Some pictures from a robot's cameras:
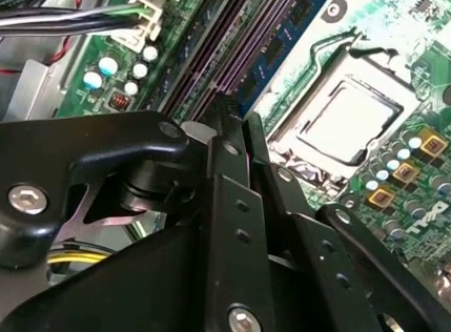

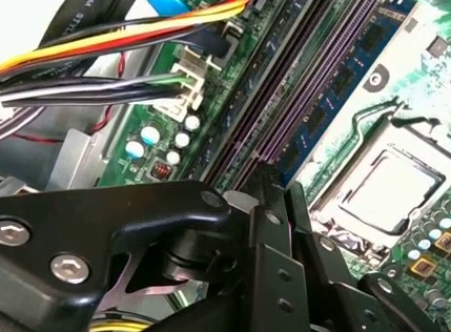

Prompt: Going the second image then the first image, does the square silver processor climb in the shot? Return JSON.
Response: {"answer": "yes"}

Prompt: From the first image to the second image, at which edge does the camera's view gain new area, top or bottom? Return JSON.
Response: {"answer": "top"}

